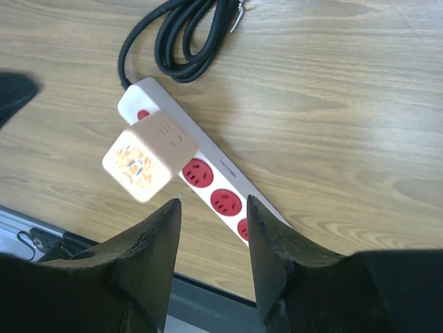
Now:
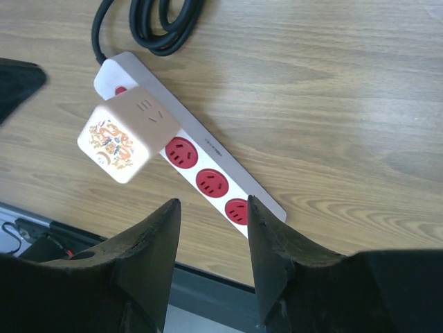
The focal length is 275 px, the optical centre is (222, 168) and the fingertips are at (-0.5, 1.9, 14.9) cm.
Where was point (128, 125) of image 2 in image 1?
[151, 148]
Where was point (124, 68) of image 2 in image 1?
[147, 93]
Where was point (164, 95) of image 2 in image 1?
[183, 119]
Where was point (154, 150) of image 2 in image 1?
[173, 172]
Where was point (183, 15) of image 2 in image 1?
[206, 49]
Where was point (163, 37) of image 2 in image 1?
[185, 66]
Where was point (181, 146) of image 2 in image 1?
[198, 166]
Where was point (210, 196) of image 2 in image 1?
[224, 215]
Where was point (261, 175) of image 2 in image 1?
[273, 195]
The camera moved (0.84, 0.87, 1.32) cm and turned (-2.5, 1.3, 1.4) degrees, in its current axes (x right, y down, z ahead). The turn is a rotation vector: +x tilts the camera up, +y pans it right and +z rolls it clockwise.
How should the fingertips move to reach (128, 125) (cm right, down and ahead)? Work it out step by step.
Match in image 1: (151, 148)
Lens distortion: small, but the parallax is too slight for a reliable depth
Depth ≈ 20.4 cm
Right of the camera = (x − centre x) × depth / focal length = (128 − 222) × 20.4 / 275 = -7.0 cm
Down from the camera = (y − centre y) × depth / focal length = (125 − 168) × 20.4 / 275 = -3.2 cm
From the fingertips = (right, down, depth) − fingertips = (-7.0, -3.2, 20.4) − (-0.5, 1.9, 14.9) = (-6.5, -5.1, 5.5) cm
Would the fingertips close on that exact spot? no
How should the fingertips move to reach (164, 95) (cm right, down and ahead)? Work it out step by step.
Match in image 1: (183, 119)
Lens distortion: small
With the camera's turn undone = (183, 119) rotated by (2.5, -1.3, -1.4) degrees = (175, 107)
Disparity in y = 107 − 95 = 12 px
Pixels from centre = 107 − 168 = -61 px
Depth = (focal length × move down − pixels from centre × move ahead) / disparity = (275 × 0.87 − (-61) × 1.32) / 12 = (239.25 − (-80.52)) / 12 = 319.77 / 12 = 26.6 cm
Right of the camera = (x − centre x) × depth / focal length = (164 − 222) × 26.6 / 275 = -5.6 cm
Down from the camera = (y − centre y) × depth / focal length = (95 − 168) × 26.6 / 275 = -7.1 cm
From the fingertips = (right, down, depth) − fingertips = (-5.6, -7.1, 26.6) − (-0.5, 1.9, 14.9) = (-5.1, -9.0, 11.7) cm
Would the fingertips close on that exact spot? no
